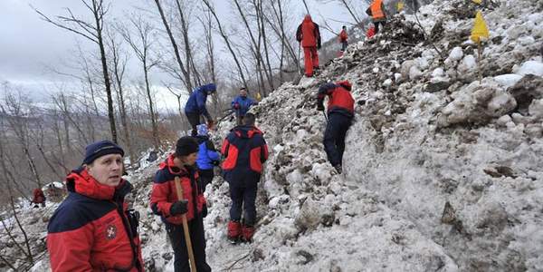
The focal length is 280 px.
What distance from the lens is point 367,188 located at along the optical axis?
12.6ft

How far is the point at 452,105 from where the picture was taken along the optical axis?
331cm

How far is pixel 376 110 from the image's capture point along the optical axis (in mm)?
4750

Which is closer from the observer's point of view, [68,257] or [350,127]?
[68,257]

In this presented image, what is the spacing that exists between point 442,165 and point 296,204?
2089 mm

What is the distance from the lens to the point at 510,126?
2.80 m

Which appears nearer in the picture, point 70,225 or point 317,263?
point 70,225

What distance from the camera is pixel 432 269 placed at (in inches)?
100

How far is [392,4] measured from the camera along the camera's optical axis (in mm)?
35000

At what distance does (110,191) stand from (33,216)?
42.9ft

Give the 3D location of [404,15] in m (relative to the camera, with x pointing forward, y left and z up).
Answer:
(7.69, -3.67, 3.30)

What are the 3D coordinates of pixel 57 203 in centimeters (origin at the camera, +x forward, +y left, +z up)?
(1347, 1031, -325)

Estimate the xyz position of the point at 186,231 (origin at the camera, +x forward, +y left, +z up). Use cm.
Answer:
(304, 92, -104)

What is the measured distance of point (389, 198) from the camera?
346 centimetres

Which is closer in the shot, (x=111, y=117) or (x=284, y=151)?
(x=284, y=151)

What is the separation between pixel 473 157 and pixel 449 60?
2060 mm

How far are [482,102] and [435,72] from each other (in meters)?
1.35

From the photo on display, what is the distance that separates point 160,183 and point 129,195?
6.42 metres

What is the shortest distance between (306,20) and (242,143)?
5429mm

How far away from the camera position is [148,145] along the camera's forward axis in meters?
26.5

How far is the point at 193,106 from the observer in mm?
7941

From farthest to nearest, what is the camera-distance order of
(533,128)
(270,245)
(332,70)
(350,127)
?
(332,70)
(350,127)
(270,245)
(533,128)

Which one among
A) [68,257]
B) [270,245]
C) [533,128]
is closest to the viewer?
[68,257]
